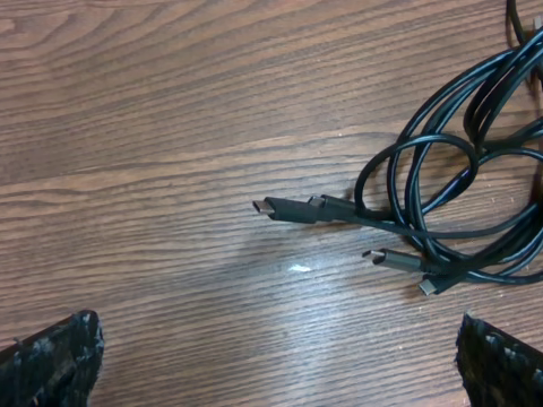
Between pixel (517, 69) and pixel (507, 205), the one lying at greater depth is pixel (507, 205).
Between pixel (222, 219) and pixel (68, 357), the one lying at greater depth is pixel (222, 219).
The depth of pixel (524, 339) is 8 inches.
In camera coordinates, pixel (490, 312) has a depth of 8 inches.
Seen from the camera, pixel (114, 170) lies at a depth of 9 inches.
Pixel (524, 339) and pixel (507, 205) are 3 inches apart.
